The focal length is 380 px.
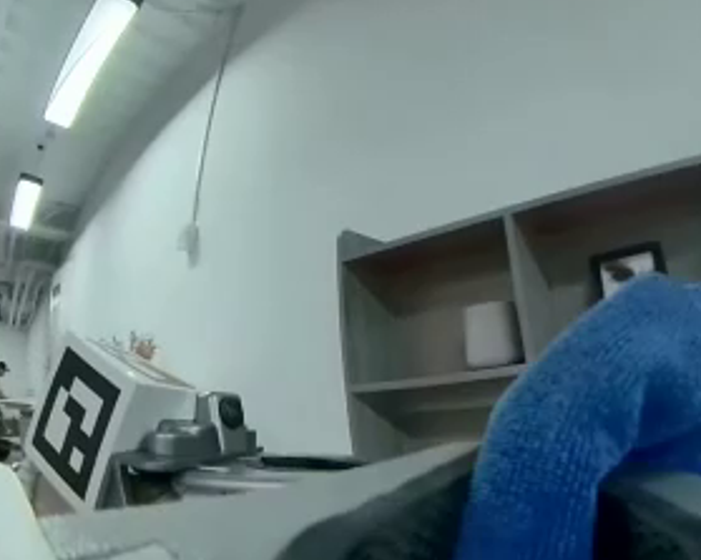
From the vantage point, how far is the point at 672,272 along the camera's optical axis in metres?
0.406

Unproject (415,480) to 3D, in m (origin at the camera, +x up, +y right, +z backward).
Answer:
(-0.048, 0.012, -0.086)

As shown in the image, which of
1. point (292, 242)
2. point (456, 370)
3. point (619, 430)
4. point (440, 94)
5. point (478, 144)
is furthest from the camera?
point (292, 242)

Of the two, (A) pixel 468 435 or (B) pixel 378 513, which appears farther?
(A) pixel 468 435

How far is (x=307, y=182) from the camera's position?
1.099 meters

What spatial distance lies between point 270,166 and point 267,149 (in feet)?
0.263

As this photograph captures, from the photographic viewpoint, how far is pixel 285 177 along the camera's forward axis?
1188 mm

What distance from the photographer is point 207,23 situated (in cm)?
207.4

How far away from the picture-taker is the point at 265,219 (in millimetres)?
1221

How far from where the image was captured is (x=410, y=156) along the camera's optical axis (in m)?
0.841

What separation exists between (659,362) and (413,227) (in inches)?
29.52

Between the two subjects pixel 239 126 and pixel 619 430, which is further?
pixel 239 126

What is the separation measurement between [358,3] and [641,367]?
1.442 metres

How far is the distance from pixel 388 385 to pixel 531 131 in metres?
0.529

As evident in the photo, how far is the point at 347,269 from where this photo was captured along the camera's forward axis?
69.2 centimetres

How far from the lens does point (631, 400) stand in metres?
0.065

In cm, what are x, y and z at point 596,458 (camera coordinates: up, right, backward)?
(-4.0, 4.8, -6.4)

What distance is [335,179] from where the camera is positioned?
1014 mm

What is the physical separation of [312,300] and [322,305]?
41 mm

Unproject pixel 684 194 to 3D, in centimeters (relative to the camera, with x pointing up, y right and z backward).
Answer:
(12.4, 45.3, -37.7)

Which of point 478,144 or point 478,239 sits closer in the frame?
point 478,239

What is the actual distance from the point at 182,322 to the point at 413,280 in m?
1.123

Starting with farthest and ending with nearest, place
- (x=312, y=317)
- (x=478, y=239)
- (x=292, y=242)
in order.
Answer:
(x=292, y=242) → (x=312, y=317) → (x=478, y=239)
